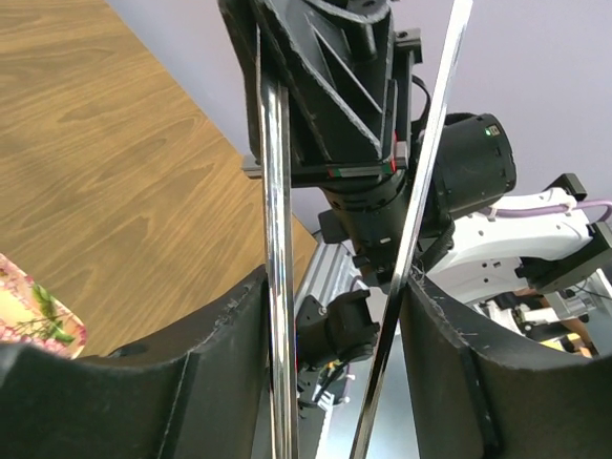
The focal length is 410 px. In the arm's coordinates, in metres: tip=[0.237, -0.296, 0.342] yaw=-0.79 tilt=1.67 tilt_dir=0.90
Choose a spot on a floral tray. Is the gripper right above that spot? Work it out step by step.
Floral tray: at (34, 318)
Going straight down, the gripper lands at: (334, 273)
Offset right in the image ≈ -0.036 m
Offset up in the image ≈ 0.117 m (measured in the arm's xy plane; from this camera angle, the point appears below the landing spot)
Image right, in the arm's axes = (cos(yaw), sin(yaw)) = (cos(-0.79), sin(-0.79)) = (0.704, -0.710)
Image up, in the arm's axes = (-sin(yaw), cos(yaw)) = (0.710, 0.704)
Move = offset right × image right + offset up × image up = -0.036 × (0.704, -0.710) + 0.117 × (0.710, 0.704) = (0.058, 0.108) m
New position = tip + move = (0.237, -0.296) + (0.058, 0.108) = (0.295, -0.188) m
Distance to move = √(0.058² + 0.108²) = 0.123 m
Lined up (within 0.02 m)? 0.123 ≥ 0.02, so no
